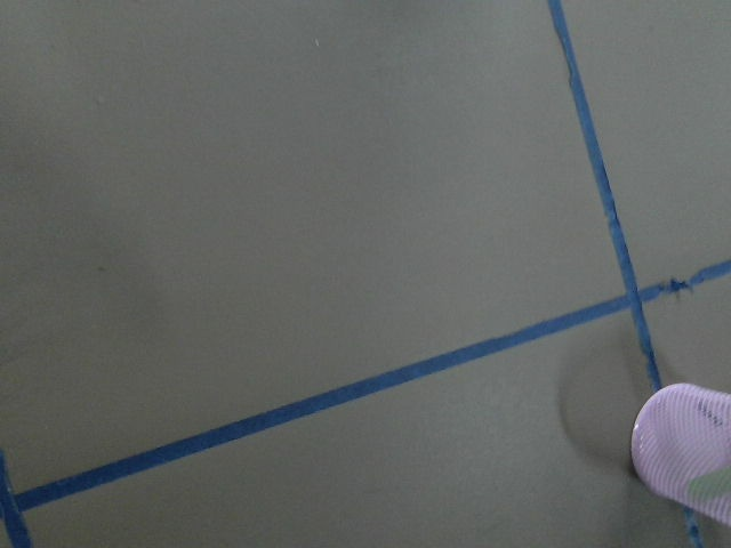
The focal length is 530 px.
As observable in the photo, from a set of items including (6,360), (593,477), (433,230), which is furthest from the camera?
(593,477)

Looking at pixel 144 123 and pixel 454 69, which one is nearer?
pixel 144 123

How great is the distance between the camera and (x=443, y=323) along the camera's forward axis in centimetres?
33.7

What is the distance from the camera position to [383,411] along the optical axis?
326 millimetres

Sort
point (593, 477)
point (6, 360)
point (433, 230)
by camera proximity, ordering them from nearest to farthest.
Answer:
point (6, 360)
point (433, 230)
point (593, 477)

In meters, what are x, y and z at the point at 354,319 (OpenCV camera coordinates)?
(-0.007, 0.026, 0.323)

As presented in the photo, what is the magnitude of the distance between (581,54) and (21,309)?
38.3 cm

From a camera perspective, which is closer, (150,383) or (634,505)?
(150,383)

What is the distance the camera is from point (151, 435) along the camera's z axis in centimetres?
29.5

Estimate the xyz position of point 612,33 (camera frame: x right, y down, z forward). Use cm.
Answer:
(17.3, -17.1, 37.2)

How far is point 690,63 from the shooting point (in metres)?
0.388

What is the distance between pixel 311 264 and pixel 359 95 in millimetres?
108

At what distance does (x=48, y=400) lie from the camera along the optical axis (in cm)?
28.3

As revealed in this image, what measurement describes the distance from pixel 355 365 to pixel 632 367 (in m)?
0.197

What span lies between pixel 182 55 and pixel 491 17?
0.651ft

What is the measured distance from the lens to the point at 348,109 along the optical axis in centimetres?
32.5

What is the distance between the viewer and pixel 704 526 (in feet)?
1.249

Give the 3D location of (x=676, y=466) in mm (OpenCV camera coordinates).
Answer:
(199, 122, 340)

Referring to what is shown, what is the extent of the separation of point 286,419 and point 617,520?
0.241m

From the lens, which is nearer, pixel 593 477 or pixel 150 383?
pixel 150 383

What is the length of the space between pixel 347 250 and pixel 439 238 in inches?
2.36

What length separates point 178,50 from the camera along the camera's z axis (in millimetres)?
302

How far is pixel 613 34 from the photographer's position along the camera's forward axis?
0.372 meters
